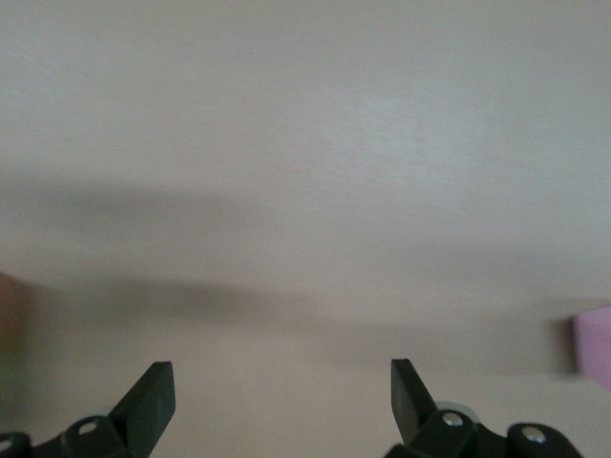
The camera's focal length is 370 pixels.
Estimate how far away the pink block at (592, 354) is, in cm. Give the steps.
Actual size ≈ 6.3 cm
Endpoints: (592, 311), (592, 379)
Size in the image = 379 - 311 = 68 px
Distance from the camera = focal length * actual size / size in the image = 370 * 6.3 / 68 = 34.3 cm
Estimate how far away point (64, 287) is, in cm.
26.5
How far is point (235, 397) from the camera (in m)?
0.295
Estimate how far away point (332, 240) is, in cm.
28.4
